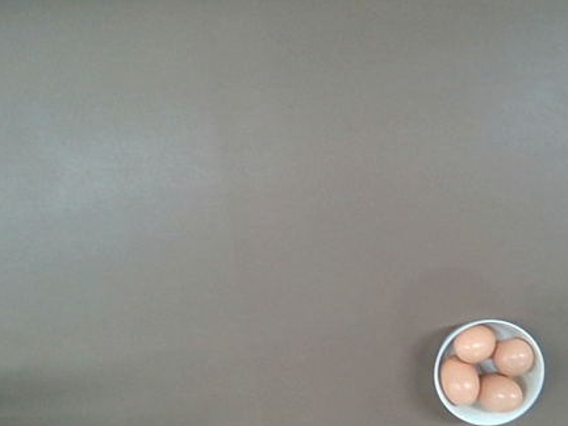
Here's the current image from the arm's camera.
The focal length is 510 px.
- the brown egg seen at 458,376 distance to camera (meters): 0.549
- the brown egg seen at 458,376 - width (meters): 0.040
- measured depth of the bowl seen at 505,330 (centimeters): 56.6
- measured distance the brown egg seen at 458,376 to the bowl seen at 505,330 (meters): 0.076
